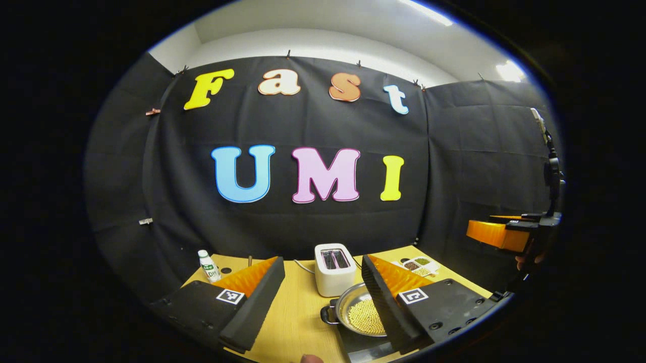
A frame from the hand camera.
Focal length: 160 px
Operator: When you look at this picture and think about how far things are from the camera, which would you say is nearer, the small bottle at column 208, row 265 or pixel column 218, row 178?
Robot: It looks like the small bottle at column 208, row 265 is nearer.
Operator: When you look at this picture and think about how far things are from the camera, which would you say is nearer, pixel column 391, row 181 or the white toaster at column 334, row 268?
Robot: It looks like the white toaster at column 334, row 268 is nearer.
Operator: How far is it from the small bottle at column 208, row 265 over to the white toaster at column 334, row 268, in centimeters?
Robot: I get 45.0 cm.
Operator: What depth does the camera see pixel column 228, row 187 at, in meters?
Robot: Depth: 0.735 m.
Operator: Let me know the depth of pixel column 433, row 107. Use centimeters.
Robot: Depth: 89.1 cm.
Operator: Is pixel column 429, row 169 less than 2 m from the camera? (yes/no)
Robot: Yes.
